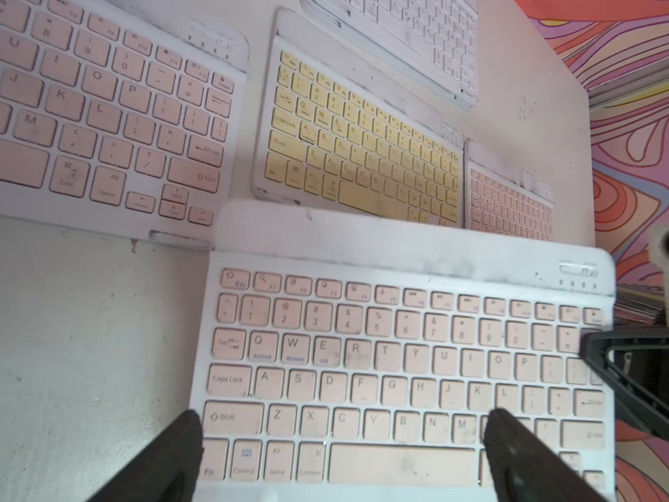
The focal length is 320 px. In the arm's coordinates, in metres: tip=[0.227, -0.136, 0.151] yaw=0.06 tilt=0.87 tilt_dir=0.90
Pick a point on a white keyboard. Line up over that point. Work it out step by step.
White keyboard: at (368, 341)
Spot straight below the gripper: (244, 377)
Error right in the picture ≈ 0.058 m
Error up in the picture ≈ 0.015 m
Picture right, in the arm's axes = (cos(yaw), sin(yaw)) = (cos(0.06), sin(0.06)) = (0.998, 0.060)
Picture up, in the arm's axes = (-sin(yaw), cos(yaw)) = (-0.060, 0.998)
Move = error right × picture right + error up × picture up = 0.058 × (0.998, 0.060) + 0.015 × (-0.060, 0.998) = (0.057, 0.018) m
Target = tip + move = (0.227, -0.136) + (0.057, 0.018) = (0.284, -0.118) m
Length of the move = √(0.057² + 0.018²) = 0.060 m
Lined up before moving (within 0.02 m)? 0.060 ≥ 0.02, so no
